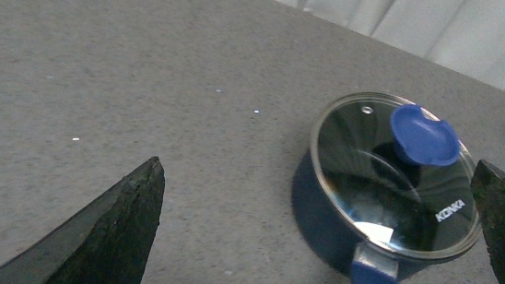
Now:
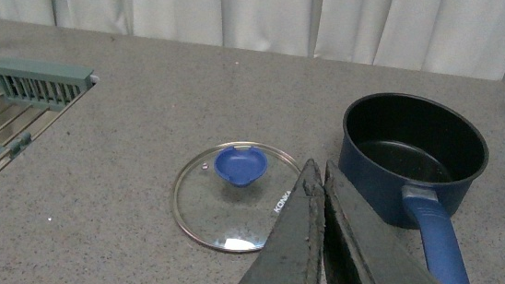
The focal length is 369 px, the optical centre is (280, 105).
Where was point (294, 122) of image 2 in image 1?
[254, 96]
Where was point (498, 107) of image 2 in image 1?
[498, 127]
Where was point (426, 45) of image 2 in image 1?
[439, 31]
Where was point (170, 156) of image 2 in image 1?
[78, 114]
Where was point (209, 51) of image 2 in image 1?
out of view
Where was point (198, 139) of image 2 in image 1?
[124, 97]
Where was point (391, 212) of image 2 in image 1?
[337, 261]
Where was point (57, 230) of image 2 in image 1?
out of view
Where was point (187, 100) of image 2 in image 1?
[127, 36]
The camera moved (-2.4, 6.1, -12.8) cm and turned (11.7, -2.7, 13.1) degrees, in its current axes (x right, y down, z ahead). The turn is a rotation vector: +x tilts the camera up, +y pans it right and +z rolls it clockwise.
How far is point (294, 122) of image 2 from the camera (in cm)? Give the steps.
Match in image 1: (254, 96)
Lens distortion: small
Without the rotation = (254, 96) rotated by (-11.7, 2.7, -13.1) degrees = (278, 176)
Shift in y = 176 − 122 = 54 px
Pixels from centre = 176 − 105 = 71 px
Depth = (focal length × move down − pixels from centre × move ahead) ÷ shift = (369 × 6.1 − 71 × (-12.8)) ÷ 54 = (2250.9 − (-908.8)) ÷ 54 = 3159.7 ÷ 54 = 58.5 cm
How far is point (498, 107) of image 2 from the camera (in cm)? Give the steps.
Match in image 1: (498, 127)
Lens distortion: small
Without the rotation = (498, 127) rotated by (-11.7, 2.7, -13.1) degrees = (535, 150)
Shift in y = 150 − 107 = 43 px
Pixels from centre = 150 − 105 = 45 px
Depth = (focal length × move down − pixels from centre × move ahead) ÷ shift = (369 × 6.1 − 45 × (-12.8)) ÷ 43 = (2250.9 − (-576)) ÷ 43 = 2826.9 ÷ 43 = 65.7 cm
